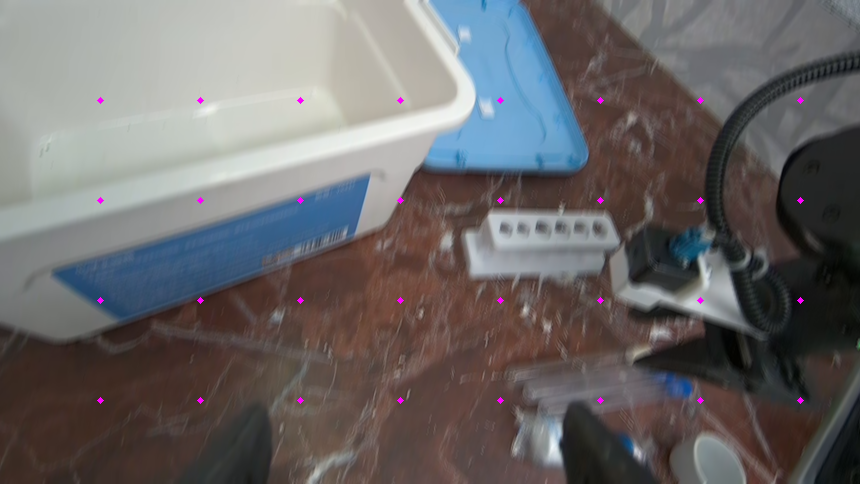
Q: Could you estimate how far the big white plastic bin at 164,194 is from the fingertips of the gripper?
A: 14.8 centimetres
